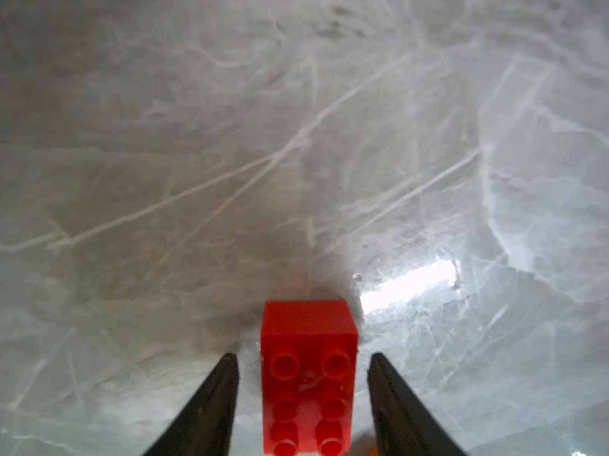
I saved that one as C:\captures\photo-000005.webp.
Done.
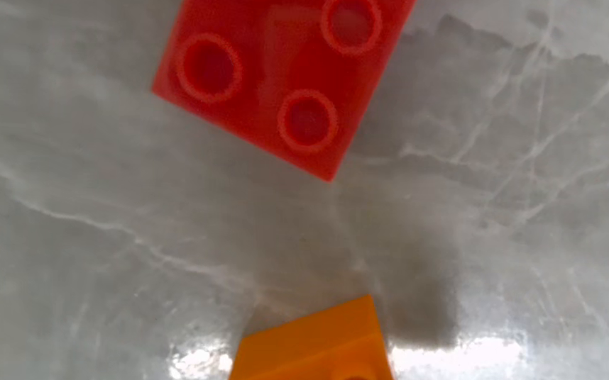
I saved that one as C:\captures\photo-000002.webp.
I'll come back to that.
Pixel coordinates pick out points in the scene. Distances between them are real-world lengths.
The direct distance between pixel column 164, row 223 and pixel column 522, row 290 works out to 3 inches.
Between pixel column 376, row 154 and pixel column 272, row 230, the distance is 1 inch.
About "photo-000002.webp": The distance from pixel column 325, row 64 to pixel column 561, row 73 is 2 inches.
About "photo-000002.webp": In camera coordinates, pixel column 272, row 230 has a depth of 4 inches.
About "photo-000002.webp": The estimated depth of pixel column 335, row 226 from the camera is 4 inches.
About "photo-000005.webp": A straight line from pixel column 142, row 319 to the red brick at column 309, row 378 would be 3 inches long.
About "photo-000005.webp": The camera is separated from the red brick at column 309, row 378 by 3 inches.
